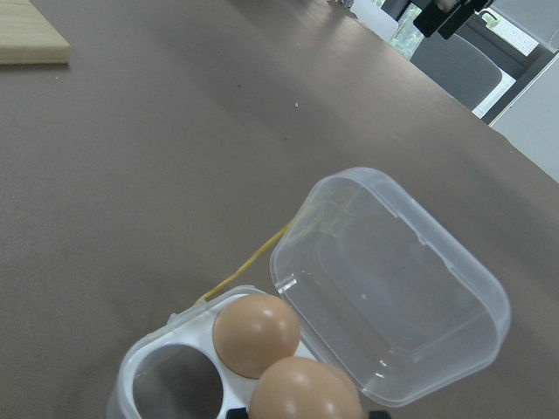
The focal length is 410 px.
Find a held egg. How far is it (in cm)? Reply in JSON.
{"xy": [306, 388], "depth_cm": 14.6}
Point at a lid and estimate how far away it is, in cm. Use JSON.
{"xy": [393, 279], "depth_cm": 21.9}
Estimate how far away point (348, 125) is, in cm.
57.9
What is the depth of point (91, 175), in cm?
28.2
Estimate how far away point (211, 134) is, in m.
0.391
